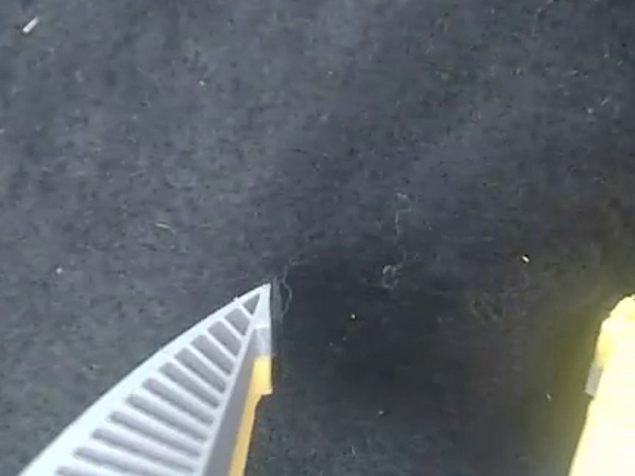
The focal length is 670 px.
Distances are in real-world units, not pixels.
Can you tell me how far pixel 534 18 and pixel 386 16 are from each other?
2.7 centimetres

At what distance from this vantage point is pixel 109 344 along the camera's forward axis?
0.136 meters

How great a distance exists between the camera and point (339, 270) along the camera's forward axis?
0.130 metres

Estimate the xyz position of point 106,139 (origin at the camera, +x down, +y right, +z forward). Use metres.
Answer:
(-0.018, -0.039, 0.124)

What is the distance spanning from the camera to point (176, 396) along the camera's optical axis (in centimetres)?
9.8

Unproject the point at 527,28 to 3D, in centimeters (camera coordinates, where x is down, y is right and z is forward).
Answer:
(-3.8, 3.8, 11.7)

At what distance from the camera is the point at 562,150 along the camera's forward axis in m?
0.123

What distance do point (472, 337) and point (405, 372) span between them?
0.015 m

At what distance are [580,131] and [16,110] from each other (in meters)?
0.103

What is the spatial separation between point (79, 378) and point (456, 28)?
0.100 meters

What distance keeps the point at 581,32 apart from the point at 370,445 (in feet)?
0.301

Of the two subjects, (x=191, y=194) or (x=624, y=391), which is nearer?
(x=624, y=391)

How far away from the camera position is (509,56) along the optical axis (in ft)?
0.388

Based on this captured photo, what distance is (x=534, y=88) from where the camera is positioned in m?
0.120

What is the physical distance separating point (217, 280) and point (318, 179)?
28 millimetres

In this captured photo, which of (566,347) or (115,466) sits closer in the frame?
(115,466)

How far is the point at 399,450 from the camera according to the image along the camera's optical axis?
0.466 ft

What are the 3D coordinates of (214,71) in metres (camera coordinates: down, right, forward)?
(-0.030, -0.018, 0.120)

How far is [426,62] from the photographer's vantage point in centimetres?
11.9

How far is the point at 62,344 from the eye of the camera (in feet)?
0.446

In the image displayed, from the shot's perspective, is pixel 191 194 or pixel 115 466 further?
pixel 191 194
